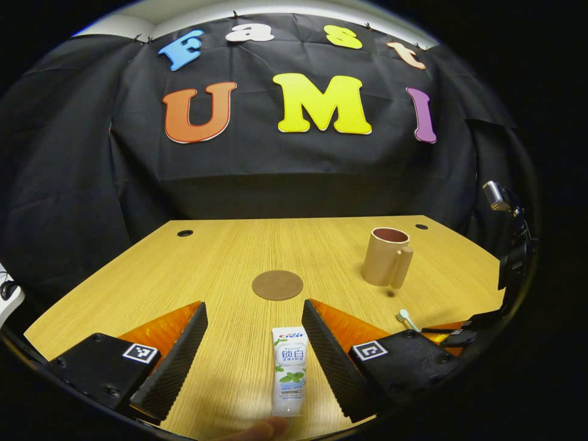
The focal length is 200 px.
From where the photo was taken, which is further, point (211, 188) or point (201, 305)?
point (211, 188)

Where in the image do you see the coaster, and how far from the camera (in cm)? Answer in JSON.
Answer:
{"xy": [277, 285], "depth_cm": 33.6}

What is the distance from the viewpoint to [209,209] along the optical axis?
0.663 meters

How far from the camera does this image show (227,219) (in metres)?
0.687

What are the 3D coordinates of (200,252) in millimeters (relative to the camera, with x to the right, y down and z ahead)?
(-232, 91, 445)

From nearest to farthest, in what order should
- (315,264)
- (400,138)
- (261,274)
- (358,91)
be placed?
(261,274)
(315,264)
(358,91)
(400,138)

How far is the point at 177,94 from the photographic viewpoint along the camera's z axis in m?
0.499

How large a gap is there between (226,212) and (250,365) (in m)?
0.592

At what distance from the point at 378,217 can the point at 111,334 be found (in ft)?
2.870

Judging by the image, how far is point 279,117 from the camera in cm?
59.3

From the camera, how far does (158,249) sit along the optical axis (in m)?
0.431

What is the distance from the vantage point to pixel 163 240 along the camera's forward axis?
49.6cm

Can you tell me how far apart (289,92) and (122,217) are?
84.6 centimetres

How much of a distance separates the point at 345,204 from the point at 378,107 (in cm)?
47.2

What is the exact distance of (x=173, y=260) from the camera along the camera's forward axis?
15.30 inches

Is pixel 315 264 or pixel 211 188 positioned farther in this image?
pixel 211 188

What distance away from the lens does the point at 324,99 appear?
1.894ft

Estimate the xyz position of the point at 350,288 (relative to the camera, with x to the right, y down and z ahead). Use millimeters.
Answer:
(108, 137, 329)
